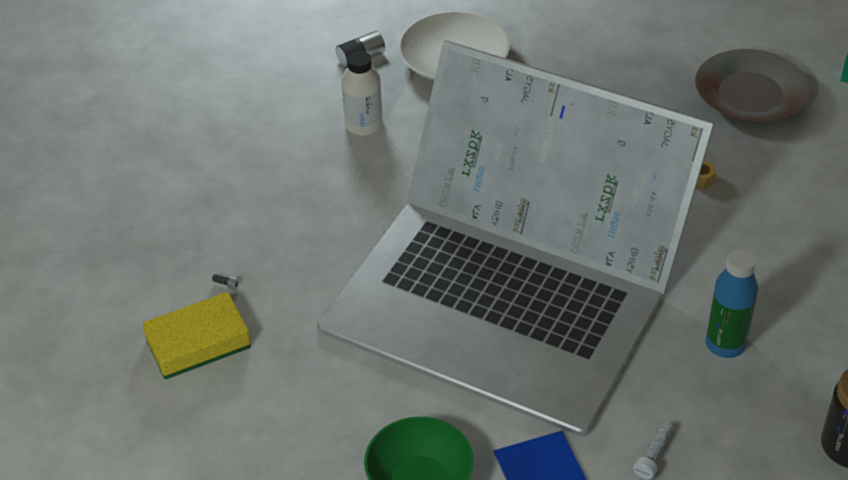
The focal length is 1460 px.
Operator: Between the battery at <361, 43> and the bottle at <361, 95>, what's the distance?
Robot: 0.5 ft.
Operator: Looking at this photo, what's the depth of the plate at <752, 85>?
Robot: 6.4 ft.
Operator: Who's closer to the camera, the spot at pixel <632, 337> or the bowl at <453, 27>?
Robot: The spot at pixel <632, 337>.
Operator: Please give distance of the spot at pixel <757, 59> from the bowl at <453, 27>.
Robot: 1.4 ft.
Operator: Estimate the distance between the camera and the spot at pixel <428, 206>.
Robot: 5.9 ft.
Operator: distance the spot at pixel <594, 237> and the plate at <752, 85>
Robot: 1.3 ft.
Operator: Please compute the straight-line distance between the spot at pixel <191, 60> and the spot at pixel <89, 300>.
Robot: 1.5 ft.
